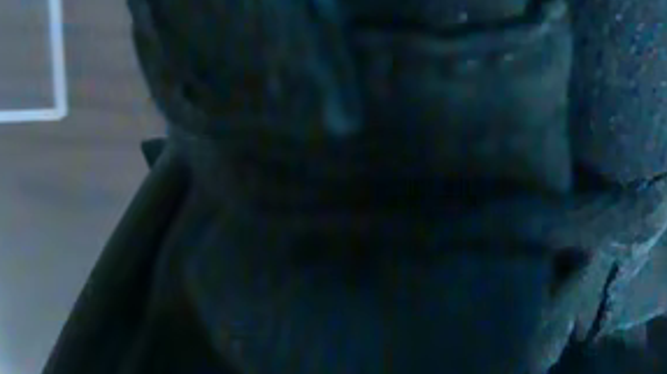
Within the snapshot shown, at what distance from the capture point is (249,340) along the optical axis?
0.071m

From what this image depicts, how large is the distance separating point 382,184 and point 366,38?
1.4 cm

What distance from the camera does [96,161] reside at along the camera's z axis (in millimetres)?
275

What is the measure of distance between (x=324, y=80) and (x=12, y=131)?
0.227 m

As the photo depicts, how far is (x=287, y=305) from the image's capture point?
0.233ft

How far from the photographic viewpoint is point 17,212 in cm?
26.5

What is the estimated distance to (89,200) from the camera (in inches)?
10.82

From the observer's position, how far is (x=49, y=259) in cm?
27.0

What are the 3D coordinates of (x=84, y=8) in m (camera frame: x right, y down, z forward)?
(-0.087, -0.064, 0.272)

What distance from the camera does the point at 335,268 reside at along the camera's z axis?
0.231ft

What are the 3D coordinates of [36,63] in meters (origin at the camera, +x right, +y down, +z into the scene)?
(-0.101, -0.042, 0.265)

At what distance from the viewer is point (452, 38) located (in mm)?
60

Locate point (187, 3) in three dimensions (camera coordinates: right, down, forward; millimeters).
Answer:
(-12, -15, 62)

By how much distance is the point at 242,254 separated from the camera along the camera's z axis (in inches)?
2.88
